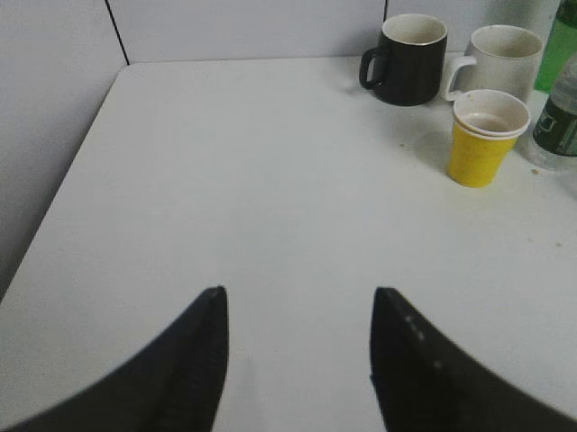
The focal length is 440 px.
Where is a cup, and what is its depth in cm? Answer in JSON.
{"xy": [484, 137], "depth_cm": 42.6}
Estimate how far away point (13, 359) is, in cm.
36.5
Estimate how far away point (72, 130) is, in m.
0.582
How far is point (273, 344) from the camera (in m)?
0.366
